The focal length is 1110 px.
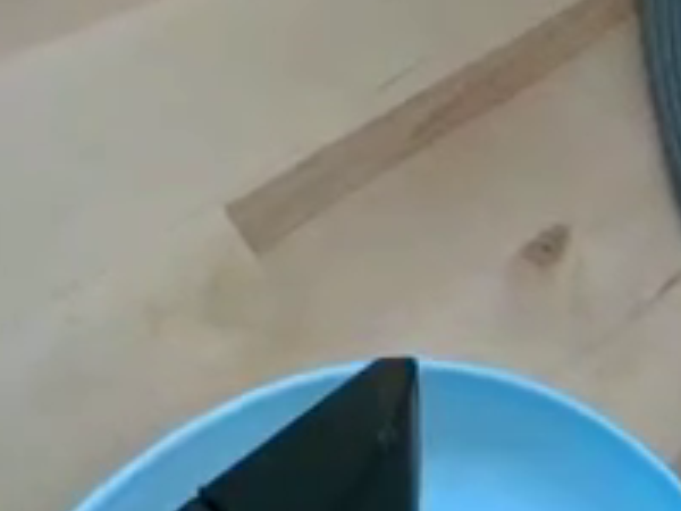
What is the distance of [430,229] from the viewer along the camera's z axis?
0.843ft

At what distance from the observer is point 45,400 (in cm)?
20.6

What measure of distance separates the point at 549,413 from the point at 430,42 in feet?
0.329

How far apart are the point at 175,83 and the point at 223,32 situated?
0.018 meters

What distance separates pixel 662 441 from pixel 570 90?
97 mm

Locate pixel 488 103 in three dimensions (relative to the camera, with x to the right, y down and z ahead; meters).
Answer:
(0.038, -0.039, 0.279)

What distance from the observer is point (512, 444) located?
234mm

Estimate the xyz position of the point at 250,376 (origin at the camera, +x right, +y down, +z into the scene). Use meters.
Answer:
(-0.017, 0.024, 0.225)

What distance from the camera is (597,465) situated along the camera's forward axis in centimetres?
24.0

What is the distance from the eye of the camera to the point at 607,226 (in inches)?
11.17

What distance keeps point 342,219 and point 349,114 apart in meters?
0.027

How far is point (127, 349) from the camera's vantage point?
0.216 metres

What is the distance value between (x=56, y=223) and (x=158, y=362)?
3.2 centimetres

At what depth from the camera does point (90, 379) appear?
211 mm

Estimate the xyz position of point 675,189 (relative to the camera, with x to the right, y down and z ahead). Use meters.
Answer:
(0.095, -0.019, 0.300)

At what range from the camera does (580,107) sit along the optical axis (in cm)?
29.4

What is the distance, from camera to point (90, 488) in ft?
0.671
